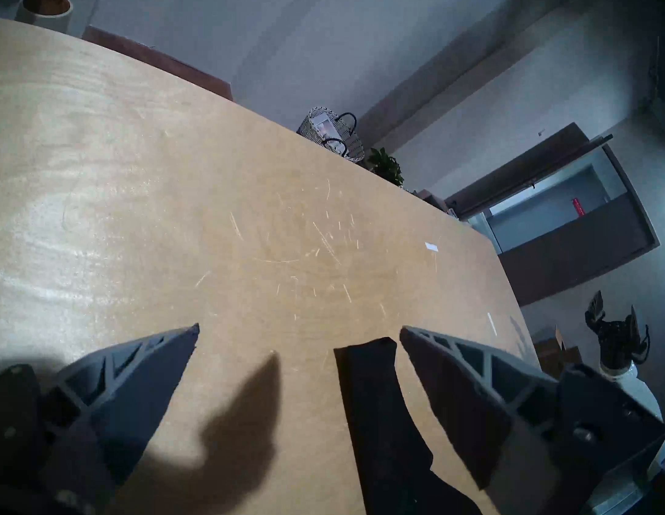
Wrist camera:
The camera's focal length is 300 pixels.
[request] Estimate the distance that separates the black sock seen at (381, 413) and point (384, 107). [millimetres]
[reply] 2263 millimetres
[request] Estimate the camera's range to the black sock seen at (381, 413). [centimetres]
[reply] 21.4 centimetres
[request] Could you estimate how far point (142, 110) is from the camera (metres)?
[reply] 0.179 metres
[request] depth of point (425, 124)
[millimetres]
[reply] 2161 millimetres
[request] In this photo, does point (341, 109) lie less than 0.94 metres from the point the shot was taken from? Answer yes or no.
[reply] No
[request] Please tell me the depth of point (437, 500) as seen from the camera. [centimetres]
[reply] 23.0 centimetres
